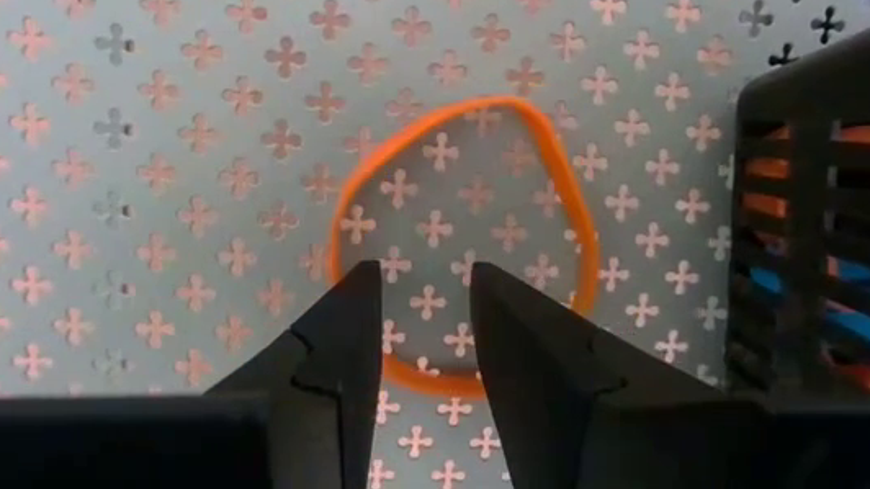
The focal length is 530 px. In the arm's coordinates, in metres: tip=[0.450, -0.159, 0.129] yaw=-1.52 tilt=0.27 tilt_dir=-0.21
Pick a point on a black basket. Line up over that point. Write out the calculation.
Black basket: pixel (818, 265)
Going straight down, the gripper lands at: (427, 276)
Gap right in the image: about 0.062 m
Gap up in the image: about 0.009 m
Image right, in the arm's axes = (cos(yaw), sin(yaw)) = (cos(-1.52), sin(-1.52)) = (0.051, -0.999)
Image up, in the arm's axes = (-sin(yaw), cos(yaw)) = (0.999, 0.051)
Move = gap right * image right + gap up * image up = 0.062 * (0.051, -0.999) + 0.009 * (0.999, 0.051) = (0.012, -0.061) m
Target = tip + move = (0.450, -0.159) + (0.012, -0.061) = (0.462, -0.220) m
Distance to move = sqrt(0.012^2 + (-0.061)^2) = 0.062 m
Lined up already (within 0.02 m)? 0.062 >= 0.02, so no
